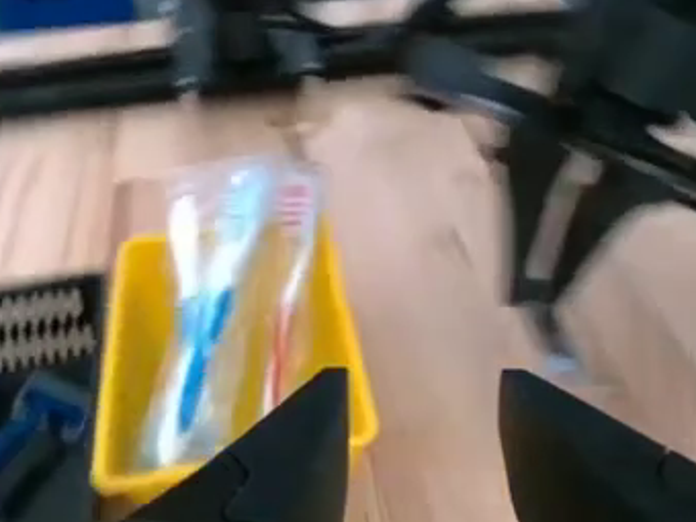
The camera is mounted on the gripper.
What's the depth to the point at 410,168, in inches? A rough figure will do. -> 20 inches
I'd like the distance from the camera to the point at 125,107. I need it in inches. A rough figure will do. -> 23 inches
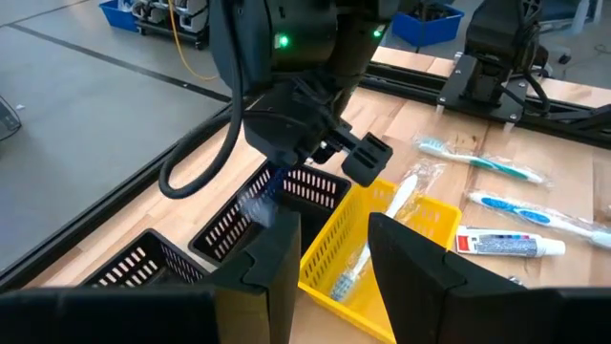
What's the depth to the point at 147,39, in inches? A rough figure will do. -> 124 inches
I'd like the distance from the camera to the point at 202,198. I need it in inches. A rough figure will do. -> 17 inches
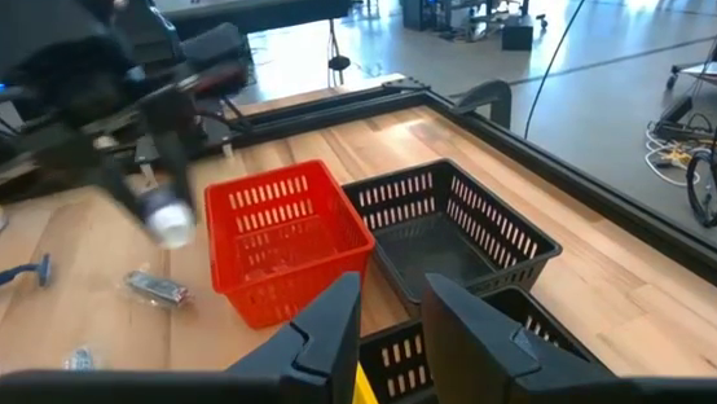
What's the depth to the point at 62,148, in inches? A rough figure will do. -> 9 inches
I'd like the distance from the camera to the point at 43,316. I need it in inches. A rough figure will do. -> 14 inches
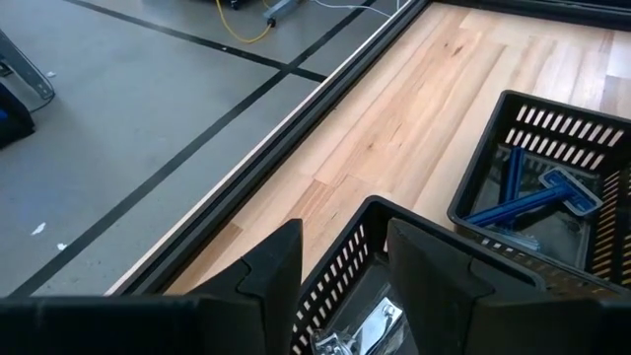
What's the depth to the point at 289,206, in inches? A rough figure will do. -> 11 inches
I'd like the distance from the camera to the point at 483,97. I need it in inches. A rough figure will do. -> 14 inches
